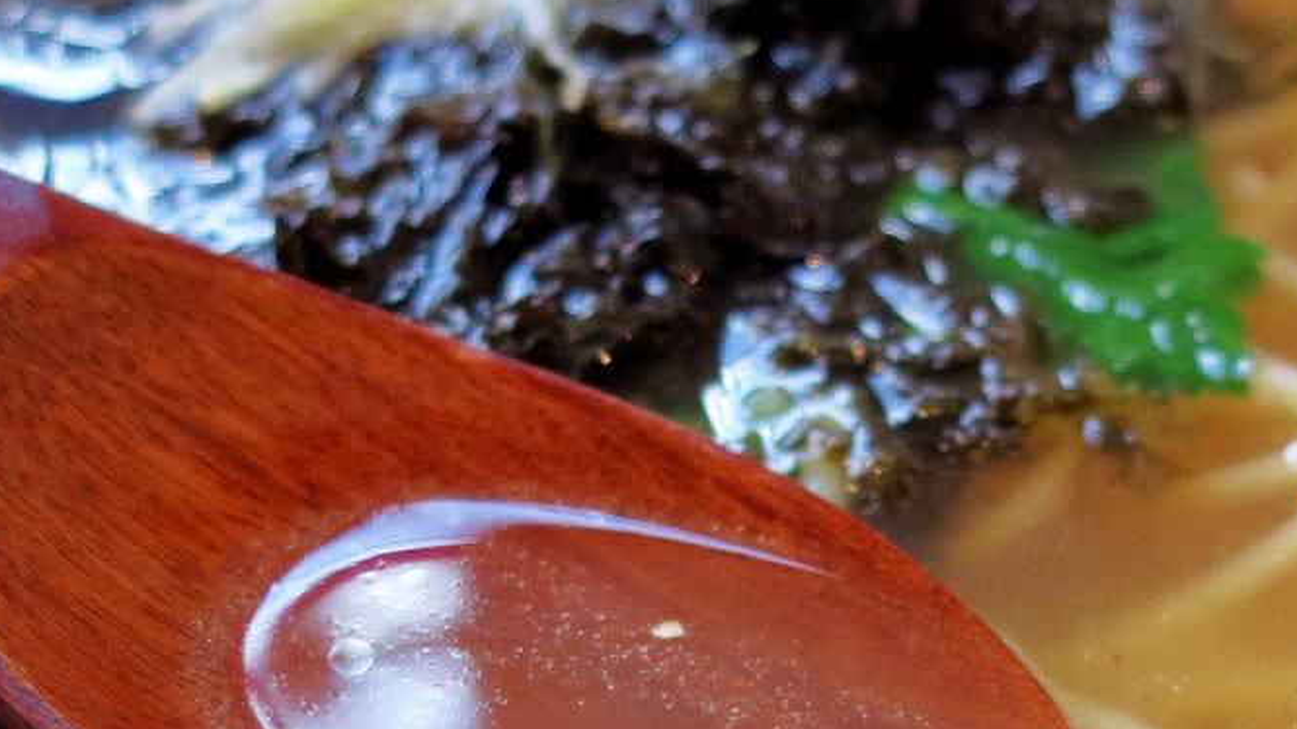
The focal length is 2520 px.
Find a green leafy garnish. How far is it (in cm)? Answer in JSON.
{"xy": [1124, 273], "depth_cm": 22.0}
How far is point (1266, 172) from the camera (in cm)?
23.6
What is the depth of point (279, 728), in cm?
17.2
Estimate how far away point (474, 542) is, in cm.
18.5
